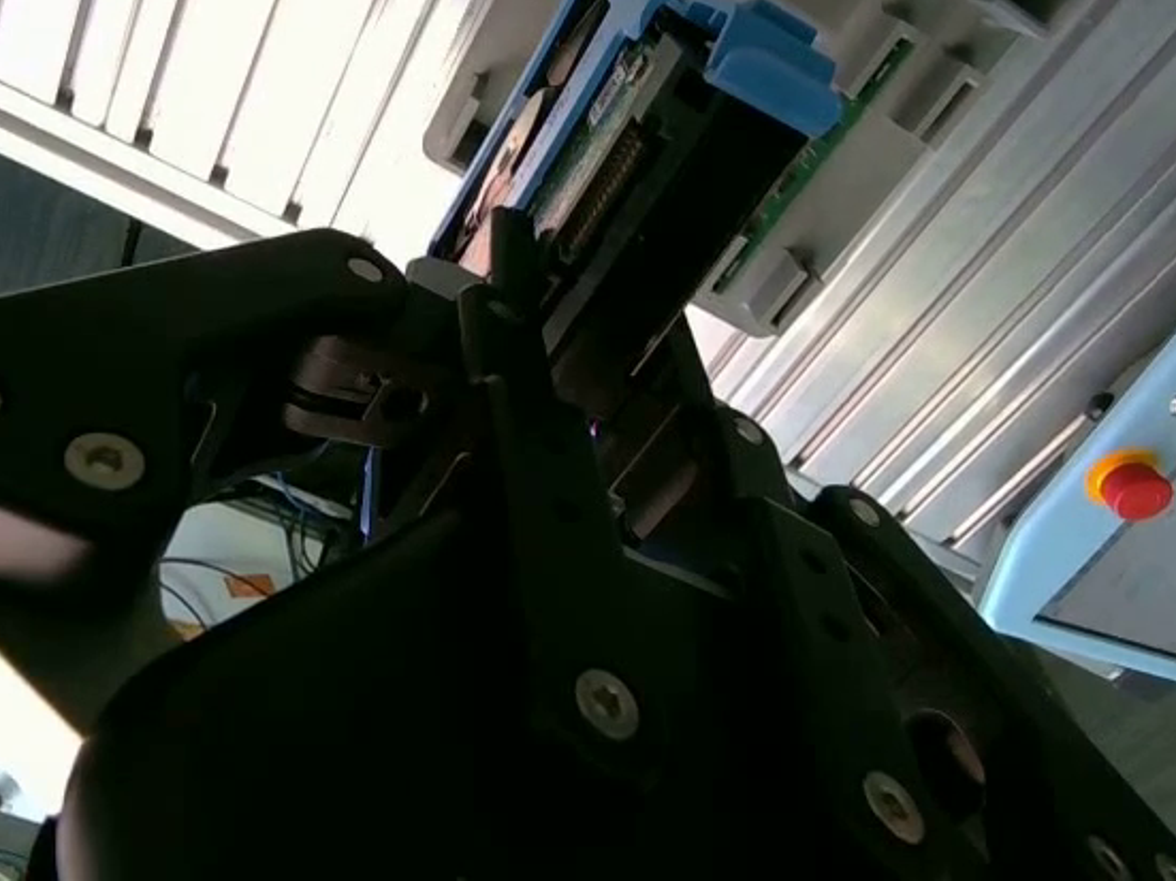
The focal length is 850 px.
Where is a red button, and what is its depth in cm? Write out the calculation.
Pixel: (1136, 491)
Endpoints: (1137, 463), (1137, 519)
Size in pixels = 519 - 463 = 56 px
Real size ~ 2.9 cm
Depth = focal length * real size / size in pixels = 850 * 2.9 / 56 = 44.0 cm
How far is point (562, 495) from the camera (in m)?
0.087
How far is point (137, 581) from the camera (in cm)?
7.1
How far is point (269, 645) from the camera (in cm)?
6.6
